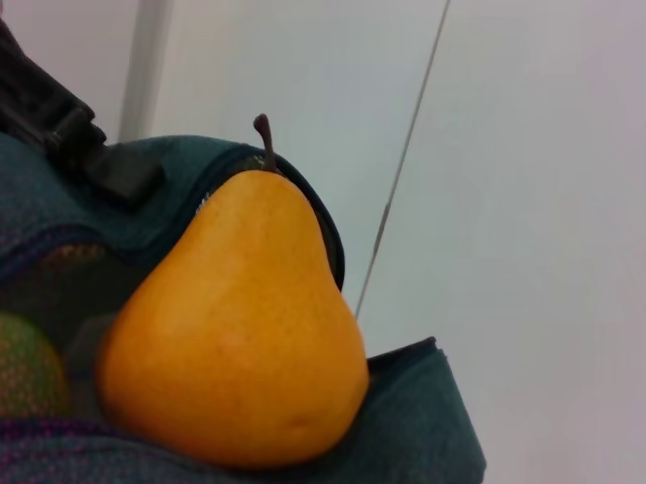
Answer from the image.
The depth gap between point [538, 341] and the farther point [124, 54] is 782 mm.
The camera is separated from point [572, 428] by 376 mm.
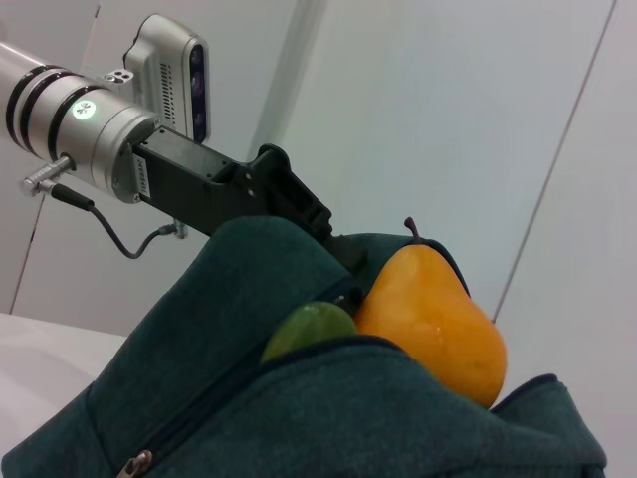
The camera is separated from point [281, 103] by 1274 mm.
